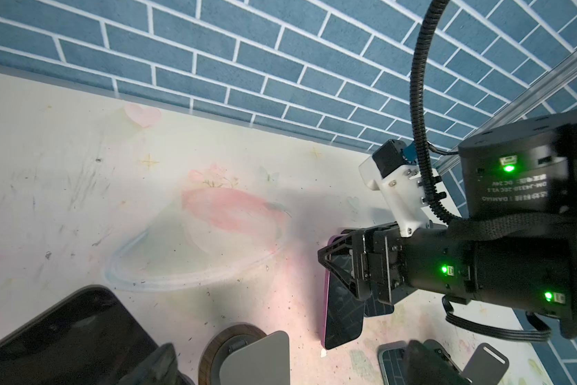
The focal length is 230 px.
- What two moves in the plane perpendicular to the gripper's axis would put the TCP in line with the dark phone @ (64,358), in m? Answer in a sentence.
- Translate 0.123 m left and 0.034 m down.
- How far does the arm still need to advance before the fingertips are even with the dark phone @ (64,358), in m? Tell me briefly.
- 0.022 m from the fingertips.
